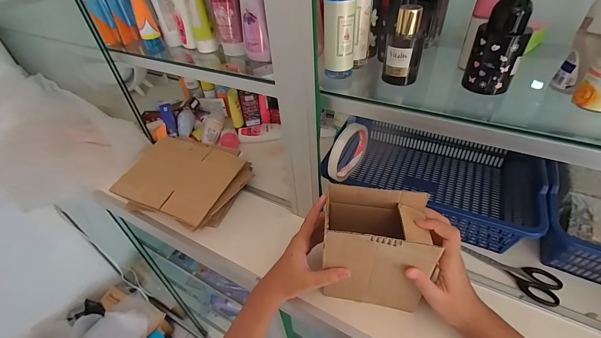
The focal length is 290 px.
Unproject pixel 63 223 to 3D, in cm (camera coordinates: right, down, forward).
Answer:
(-96.1, 21.9, 117.6)

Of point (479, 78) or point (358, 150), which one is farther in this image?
point (358, 150)

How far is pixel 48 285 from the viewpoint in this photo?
122.2 cm

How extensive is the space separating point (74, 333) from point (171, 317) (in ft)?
1.165

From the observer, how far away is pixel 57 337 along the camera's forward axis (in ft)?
3.837

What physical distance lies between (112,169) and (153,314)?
885 mm

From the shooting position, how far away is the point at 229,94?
2.299ft

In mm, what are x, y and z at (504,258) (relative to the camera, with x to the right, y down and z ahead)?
(324, 142, 461)

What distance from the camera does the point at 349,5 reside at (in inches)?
14.10

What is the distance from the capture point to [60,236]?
119.1cm

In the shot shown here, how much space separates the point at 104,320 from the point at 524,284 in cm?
146.4

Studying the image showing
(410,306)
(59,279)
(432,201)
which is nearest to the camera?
(410,306)

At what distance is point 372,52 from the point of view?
0.460 metres

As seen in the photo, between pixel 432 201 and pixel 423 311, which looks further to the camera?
pixel 432 201

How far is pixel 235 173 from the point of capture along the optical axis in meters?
0.550

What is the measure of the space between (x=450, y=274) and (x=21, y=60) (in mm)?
1191

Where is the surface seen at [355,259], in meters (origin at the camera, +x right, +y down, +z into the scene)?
(0.068, 0.111, 0.359)

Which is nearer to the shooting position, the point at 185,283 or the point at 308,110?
the point at 308,110

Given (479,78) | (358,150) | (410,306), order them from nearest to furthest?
(479,78)
(410,306)
(358,150)

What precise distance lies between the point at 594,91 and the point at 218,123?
2.230 feet

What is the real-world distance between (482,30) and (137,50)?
2.047 ft

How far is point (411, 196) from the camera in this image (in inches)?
14.71

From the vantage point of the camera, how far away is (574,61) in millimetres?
330
